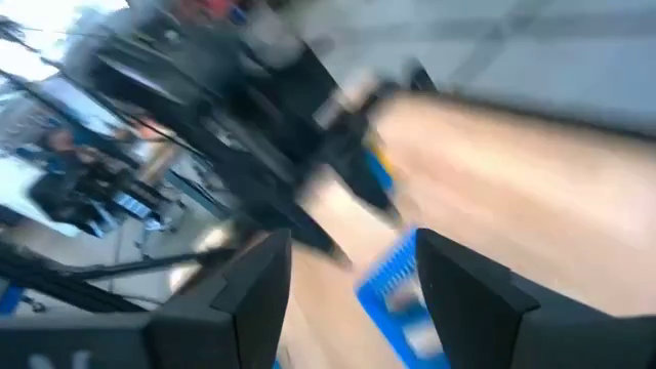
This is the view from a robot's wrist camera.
Q: camera to the point at (586, 352) distance pls
In cm, please. Just the number.
A: 4.7
Q: Is the point at (536, 246) nearer to the camera than the point at (29, 267), or the other way round?
A: point at (536, 246)
Q: the point at (591, 175) vs the point at (628, 220), which is further away
A: point at (591, 175)
Q: 40 cm — is the point at (305, 134) closer than that to the camera? (Y/N)
A: Y
Q: i need the depth for the point at (321, 128)
In cm, please. Just the number.
A: 33.8
Q: Give the 3D distance separating the point at (586, 352) and the point at (628, 220). In cm, please. Just the number.
A: 36.0
